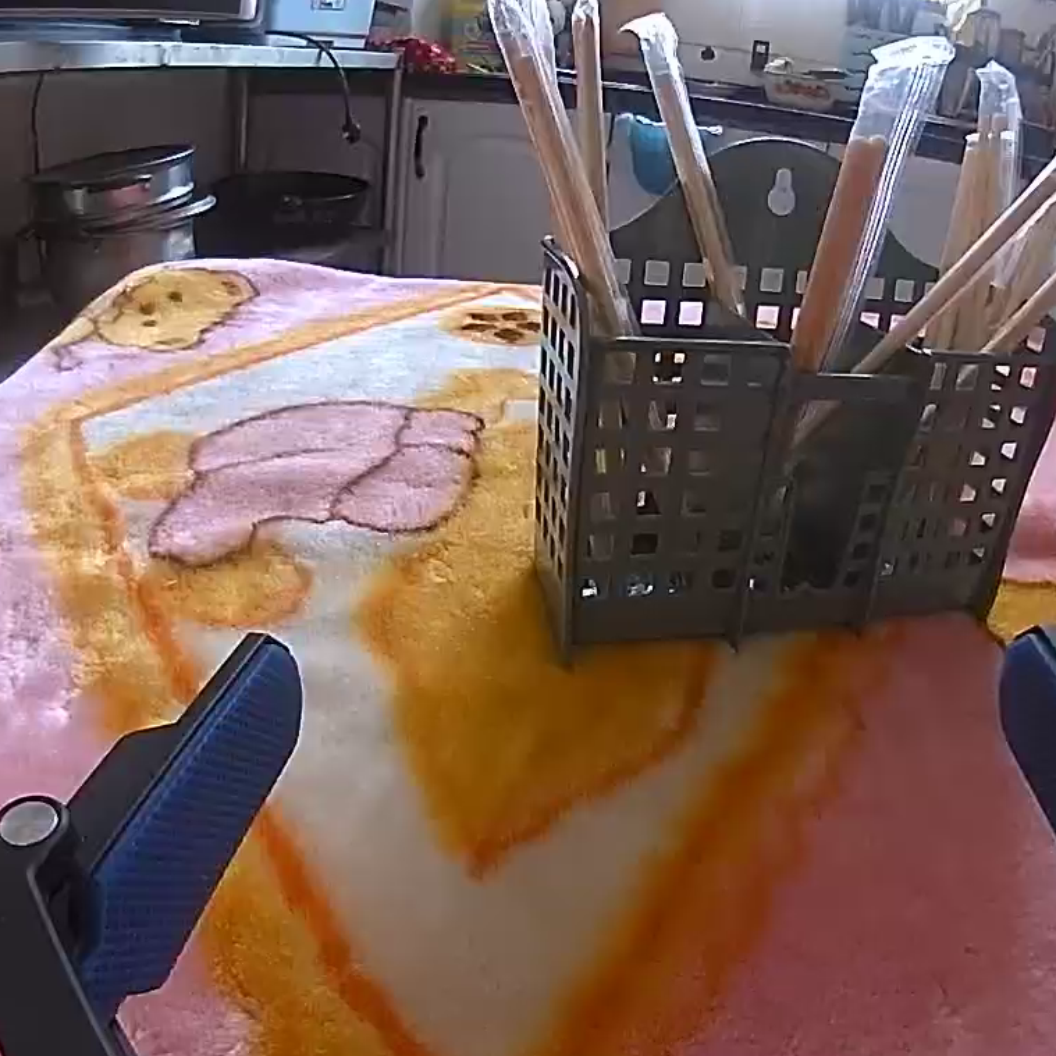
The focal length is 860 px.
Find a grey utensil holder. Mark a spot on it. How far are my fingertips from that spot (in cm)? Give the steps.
Where the fingertips would meet: pixel (635, 639), depth: about 13.1 cm
Grey utensil holder: pixel (681, 516), depth: about 26.1 cm
Forward = object depth - fingertip depth = 26.1 - 13.1 = 13.0 cm
Right of the fingertips: about 1.4 cm
Down from the fingertips: about -0.4 cm
Distance = sqrt(forward^2 + right^2 + down^2) = sqrt(13.0^2 + 1.4^2 + (-0.4)^2) = 13.1 cm
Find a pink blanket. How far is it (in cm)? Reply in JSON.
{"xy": [720, 969], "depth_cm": 16.3}
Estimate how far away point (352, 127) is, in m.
1.259
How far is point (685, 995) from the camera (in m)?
0.156
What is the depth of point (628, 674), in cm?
26.3
